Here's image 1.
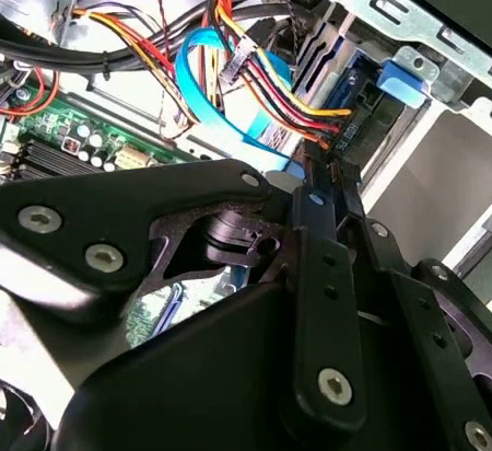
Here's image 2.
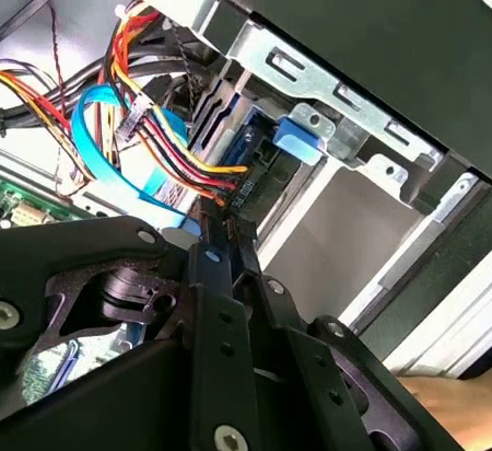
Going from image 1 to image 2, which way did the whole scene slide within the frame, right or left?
left
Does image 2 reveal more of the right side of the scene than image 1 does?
yes
